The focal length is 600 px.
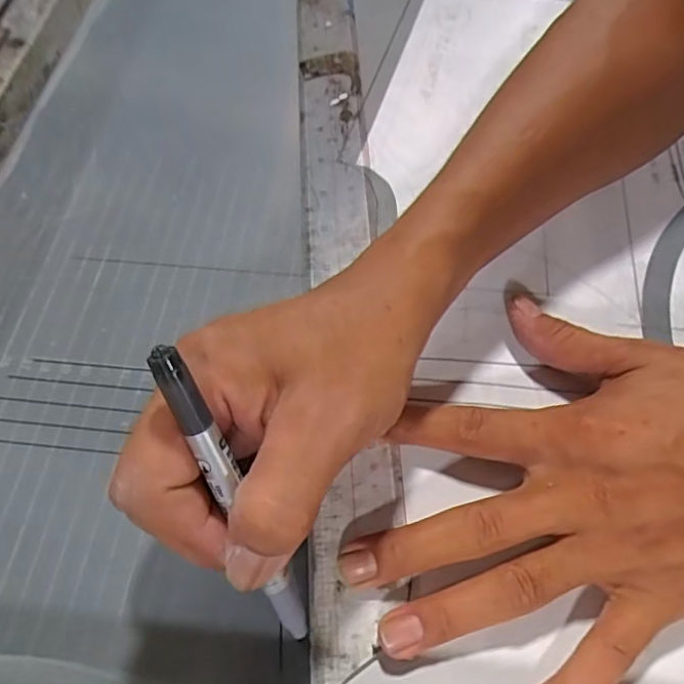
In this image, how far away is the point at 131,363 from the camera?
0.283m

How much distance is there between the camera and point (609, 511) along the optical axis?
0.218m

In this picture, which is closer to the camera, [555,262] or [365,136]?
[555,262]

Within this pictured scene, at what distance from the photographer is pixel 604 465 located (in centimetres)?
22.2

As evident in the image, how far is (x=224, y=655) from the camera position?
0.729ft

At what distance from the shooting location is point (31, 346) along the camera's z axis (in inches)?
11.33

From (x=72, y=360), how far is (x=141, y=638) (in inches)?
5.12

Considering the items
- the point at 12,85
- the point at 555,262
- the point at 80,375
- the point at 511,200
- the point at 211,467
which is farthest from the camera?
the point at 12,85

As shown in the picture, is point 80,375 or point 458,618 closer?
point 458,618

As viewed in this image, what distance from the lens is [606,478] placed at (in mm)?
220

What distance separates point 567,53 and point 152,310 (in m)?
0.228

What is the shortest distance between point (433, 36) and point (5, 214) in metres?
0.288

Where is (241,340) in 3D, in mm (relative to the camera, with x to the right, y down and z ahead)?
(-33, 0, 195)

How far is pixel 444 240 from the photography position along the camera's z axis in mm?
225

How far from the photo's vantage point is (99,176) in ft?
1.087

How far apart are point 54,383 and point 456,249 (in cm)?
19.2

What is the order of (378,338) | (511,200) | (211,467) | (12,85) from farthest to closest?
(12,85) → (511,200) → (378,338) → (211,467)

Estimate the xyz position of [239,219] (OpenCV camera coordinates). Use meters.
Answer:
(-0.054, -0.064, 0.316)

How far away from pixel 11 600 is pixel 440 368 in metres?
0.202

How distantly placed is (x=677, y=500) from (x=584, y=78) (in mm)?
175

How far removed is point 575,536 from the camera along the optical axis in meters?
0.222

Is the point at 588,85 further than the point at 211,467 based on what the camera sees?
Yes

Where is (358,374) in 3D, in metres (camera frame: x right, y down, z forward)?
(0.005, 0.011, 0.193)
